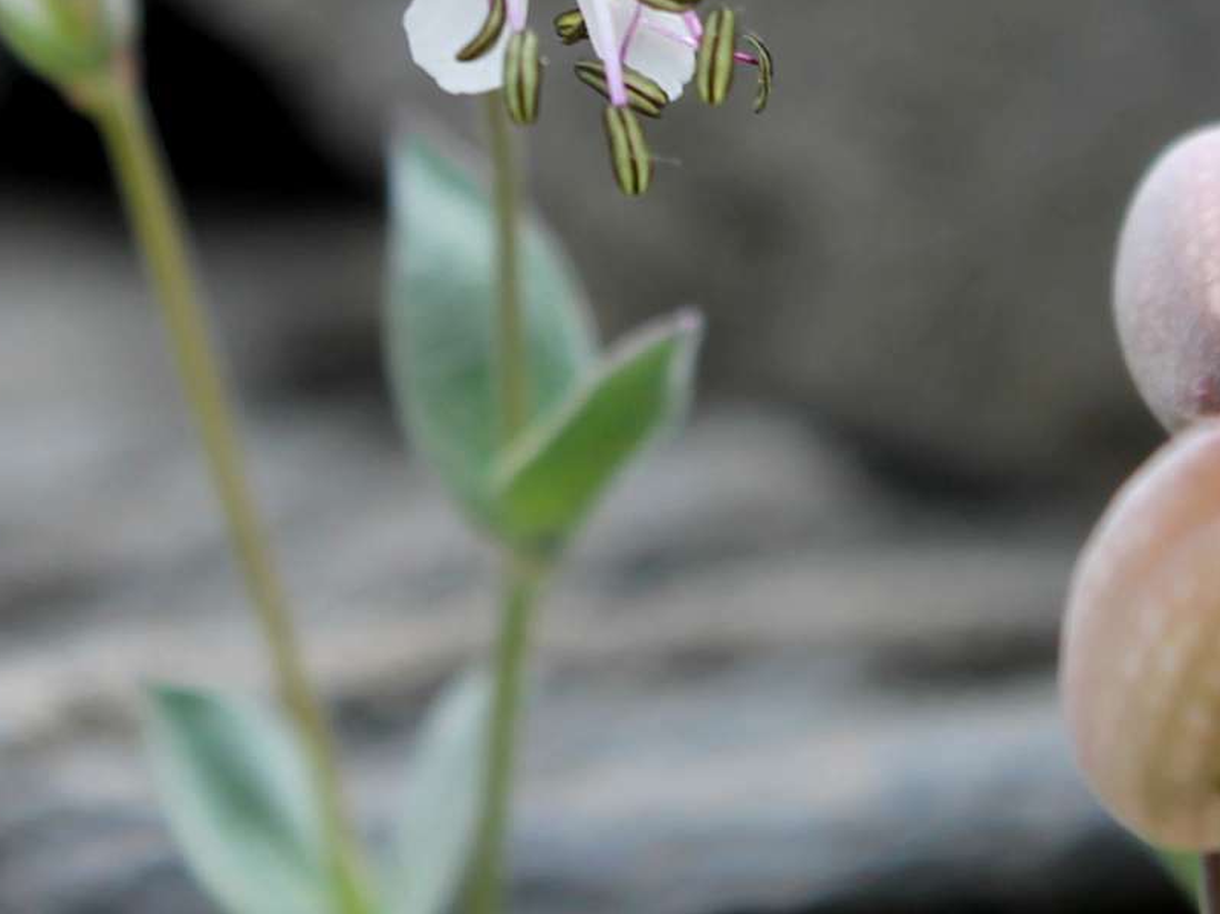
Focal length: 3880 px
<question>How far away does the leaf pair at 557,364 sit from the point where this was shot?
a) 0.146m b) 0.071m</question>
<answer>a</answer>
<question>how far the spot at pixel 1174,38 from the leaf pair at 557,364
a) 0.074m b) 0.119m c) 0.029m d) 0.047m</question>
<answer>a</answer>
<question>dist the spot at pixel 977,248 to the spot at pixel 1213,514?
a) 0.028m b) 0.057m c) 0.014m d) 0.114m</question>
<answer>d</answer>
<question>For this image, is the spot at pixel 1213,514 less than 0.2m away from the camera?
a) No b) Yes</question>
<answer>b</answer>
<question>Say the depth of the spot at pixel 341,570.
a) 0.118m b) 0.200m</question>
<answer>b</answer>
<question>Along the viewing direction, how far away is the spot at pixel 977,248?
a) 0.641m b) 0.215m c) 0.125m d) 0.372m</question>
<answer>b</answer>
